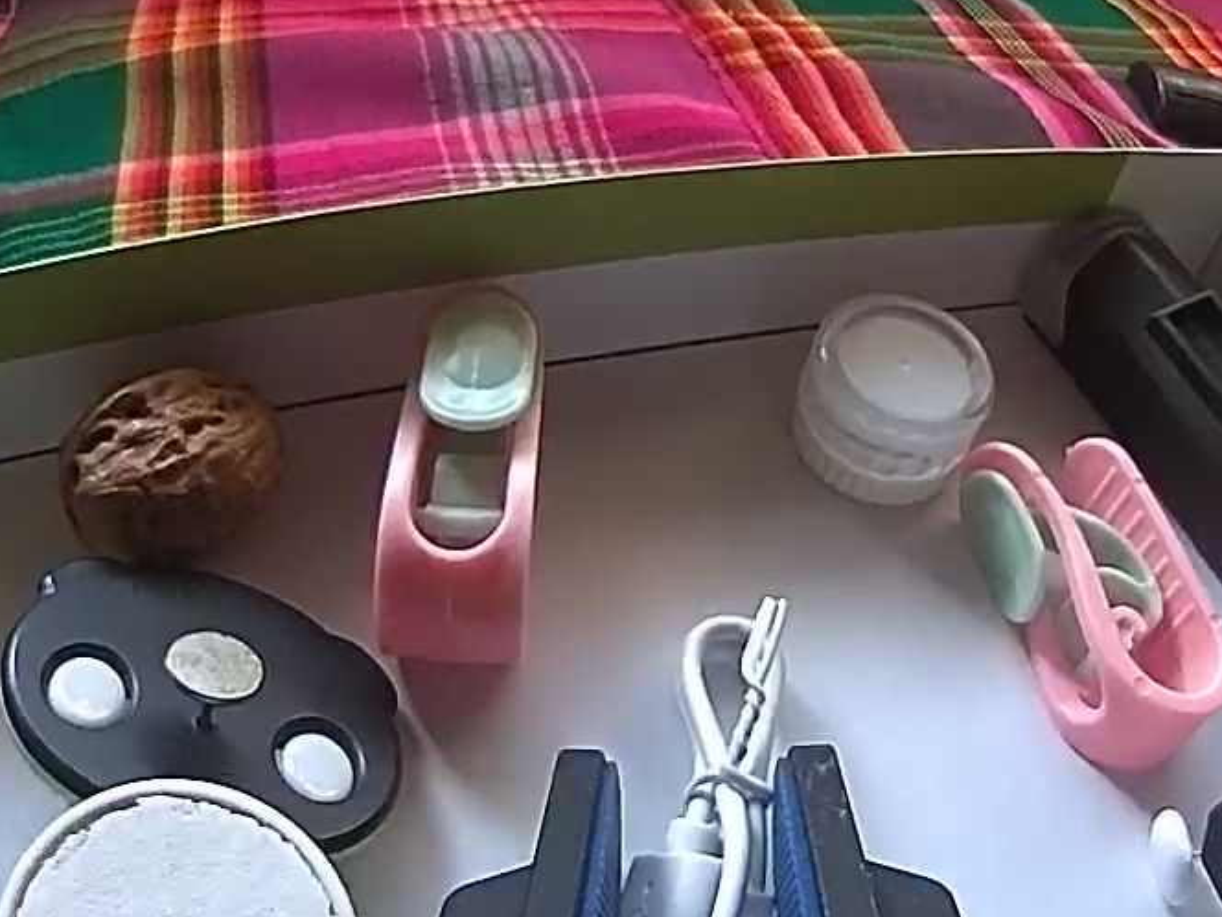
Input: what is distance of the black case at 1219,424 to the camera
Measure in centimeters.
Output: In this image, the depth of the black case at 1219,424 is roughly 16 cm.
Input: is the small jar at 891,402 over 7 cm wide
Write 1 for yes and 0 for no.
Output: 0
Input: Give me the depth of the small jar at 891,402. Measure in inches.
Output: The small jar at 891,402 has a depth from the camera of 6 in.
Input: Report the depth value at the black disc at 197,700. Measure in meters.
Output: The black disc at 197,700 lies at roughly 0.11 m from the camera.
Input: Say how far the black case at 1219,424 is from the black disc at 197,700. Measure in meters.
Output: The Euclidean distance from the black case at 1219,424 to the black disc at 197,700 measures 0.15 m.
